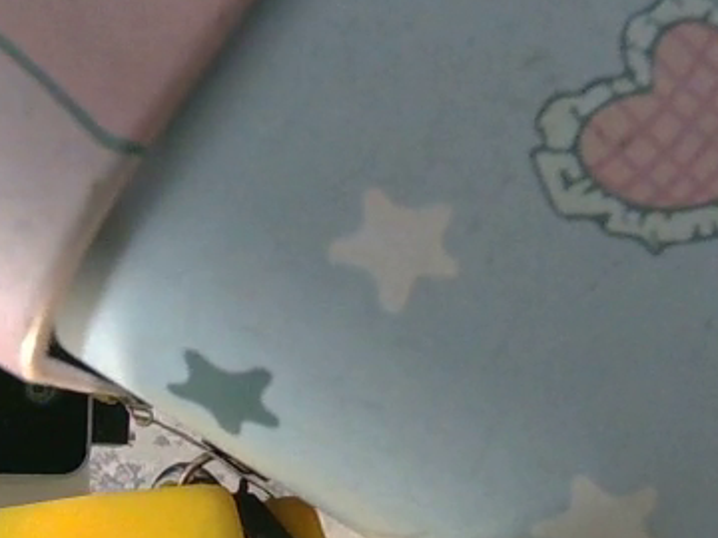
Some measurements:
How much distance separates the camera from point <40, 56>, in centimeters?
=> Around 5.1 cm
What's the depth to point <449, 281>, in centimeters?
=> Around 5.0 cm
Depth of point <56, 405> from the viewer, in centimeters?
=> Around 17.7 cm
what depth is point <709, 150> at
[centimeters]
=> Around 5.1 cm
distance from camera to point <589, 126>, in centimeters?
=> Around 5.1 cm
